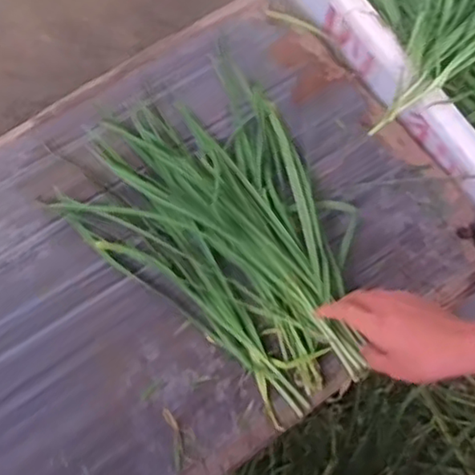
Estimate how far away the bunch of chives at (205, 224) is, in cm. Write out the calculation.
Opposite edges: (105, 122), (364, 371)
Actual size ≈ 35.6 cm
Size in pixels = sqrt((364 - 105)^2 + (371 - 122)^2) = 359 px
Focal length ≈ 640 px
Distance from the camera = focal length * actual size / size in pixels = 640 * 35.6 / 359 = 63.5 cm
